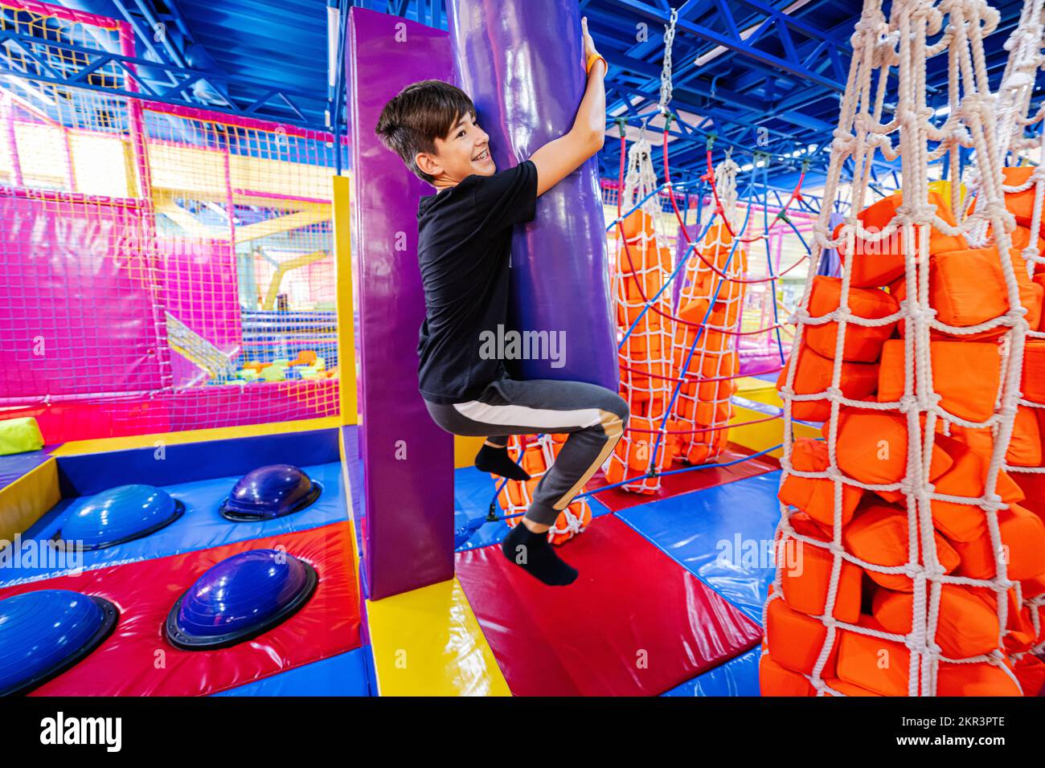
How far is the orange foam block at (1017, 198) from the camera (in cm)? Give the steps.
Edges: (1022, 166), (1025, 226)
Real size ≈ 18.3 cm
Size in pixels = √((1025 - 1022)² + (226 - 166)²) = 60 px
Focal length ≈ 450 px
Distance = focal length × real size / size in pixels = 450 × 18.3 / 60 = 137.2 cm
